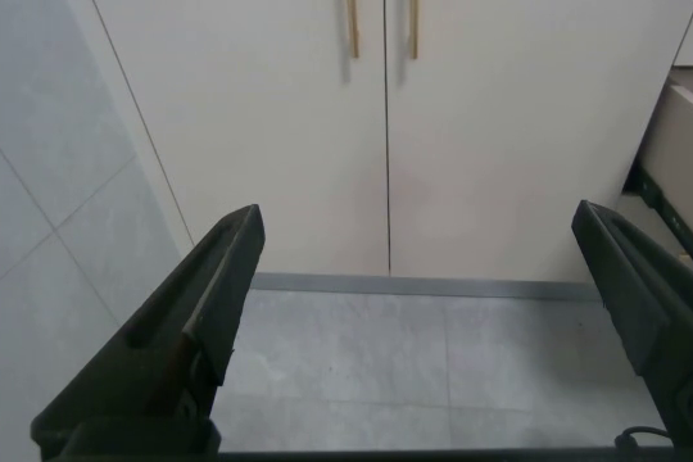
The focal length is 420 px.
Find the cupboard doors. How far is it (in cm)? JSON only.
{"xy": [494, 128], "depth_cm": 69.5}
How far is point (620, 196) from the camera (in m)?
0.77
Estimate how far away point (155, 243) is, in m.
0.80
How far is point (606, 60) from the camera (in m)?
0.61
